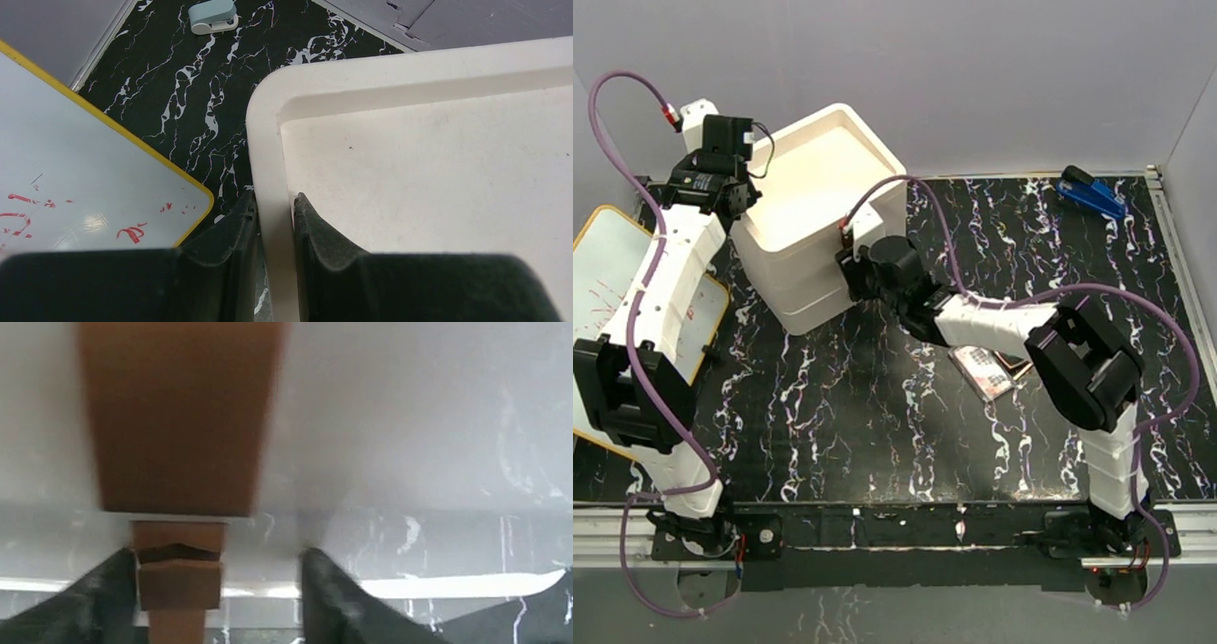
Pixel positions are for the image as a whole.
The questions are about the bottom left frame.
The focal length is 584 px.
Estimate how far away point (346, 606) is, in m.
0.10
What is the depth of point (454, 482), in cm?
9.7
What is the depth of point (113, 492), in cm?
8.8
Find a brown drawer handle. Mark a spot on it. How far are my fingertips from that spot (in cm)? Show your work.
Where the fingertips would meet: at (214, 560), depth ≈ 14.9 cm
Brown drawer handle: at (180, 392), depth ≈ 6.8 cm
Ahead = object depth − fingertip depth = 6.8 − 14.9 = -8.1 cm
Right of the fingertips ≈ 0.0 cm
Down from the fingertips ≈ -2.9 cm
Distance = √(ahead² + right² + down²) = √((-8.1)² + 0.0² + (-2.9)²) = 8.6 cm
